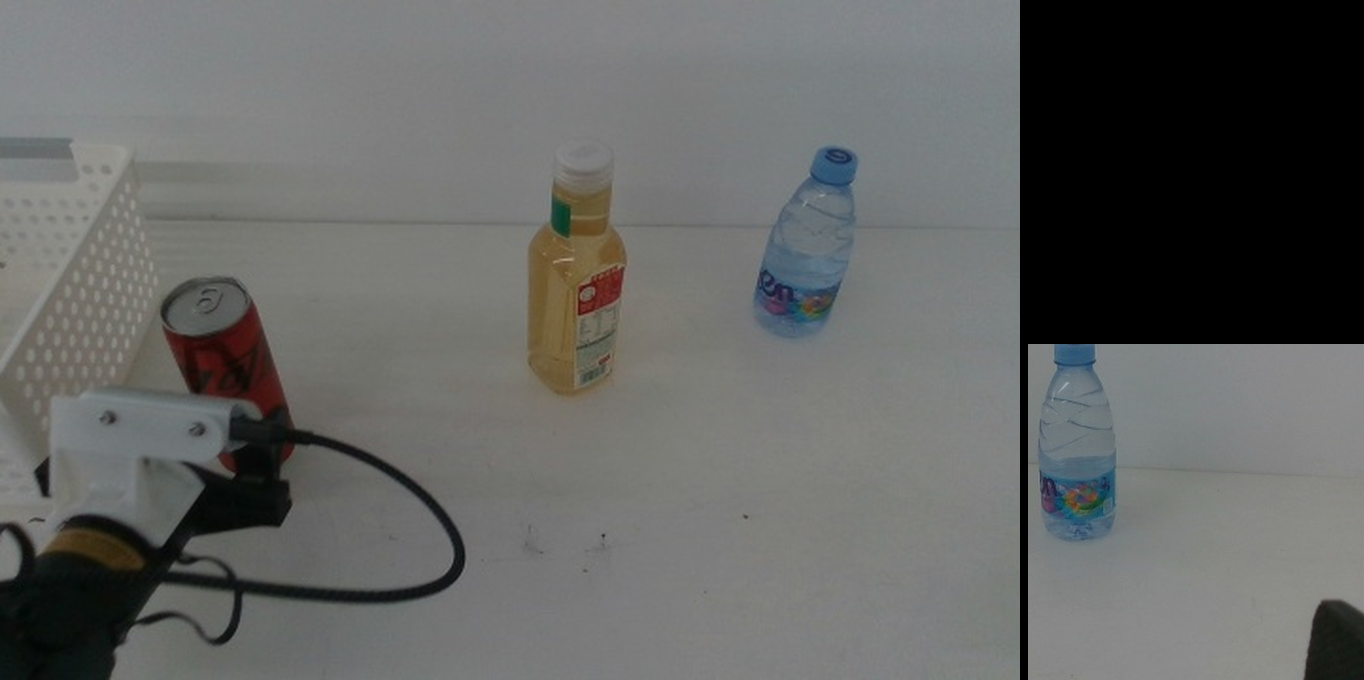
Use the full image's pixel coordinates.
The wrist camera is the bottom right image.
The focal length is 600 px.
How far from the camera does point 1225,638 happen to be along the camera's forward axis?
1.346ft

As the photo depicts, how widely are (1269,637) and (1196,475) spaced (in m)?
0.261

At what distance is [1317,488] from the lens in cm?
63.5

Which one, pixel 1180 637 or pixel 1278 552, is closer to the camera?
pixel 1180 637

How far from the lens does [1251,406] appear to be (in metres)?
0.615

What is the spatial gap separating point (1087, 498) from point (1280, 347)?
0.248 metres

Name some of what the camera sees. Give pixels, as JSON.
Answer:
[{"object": "water bottle", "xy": [1078, 447]}]

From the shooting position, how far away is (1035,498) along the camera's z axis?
0.567 meters

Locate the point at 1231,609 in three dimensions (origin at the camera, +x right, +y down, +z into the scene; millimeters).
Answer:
(24, 69, 439)

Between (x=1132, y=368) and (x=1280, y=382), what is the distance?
146mm

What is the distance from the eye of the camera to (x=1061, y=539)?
0.501m

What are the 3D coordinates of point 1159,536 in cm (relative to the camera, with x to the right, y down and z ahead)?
(-3.2, 2.2, 52.0)

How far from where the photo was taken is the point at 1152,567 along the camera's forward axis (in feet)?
1.567

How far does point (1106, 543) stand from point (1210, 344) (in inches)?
8.82

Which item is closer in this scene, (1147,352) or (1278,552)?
(1278,552)

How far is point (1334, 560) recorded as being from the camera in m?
0.512

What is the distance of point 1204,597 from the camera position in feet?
1.473

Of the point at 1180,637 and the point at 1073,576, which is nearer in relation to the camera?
the point at 1180,637
